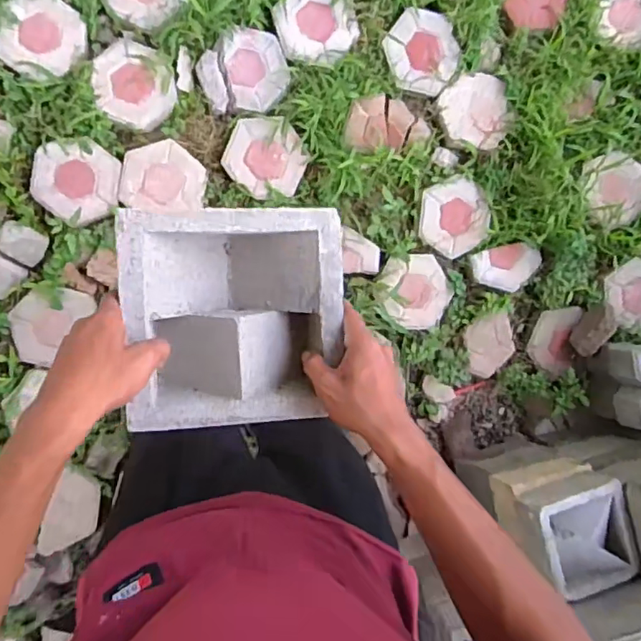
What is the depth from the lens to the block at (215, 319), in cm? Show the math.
Opposite edges: (122, 319), (343, 319)
Actual span parallel to the image plane ≈ 21.0 cm
Span in the image = 343 - 122 = 221 px
Focal length ≈ 570 px
Depth = focal length × actual span / span in the image = 570 × 21.0 / 221 = 54.2 cm
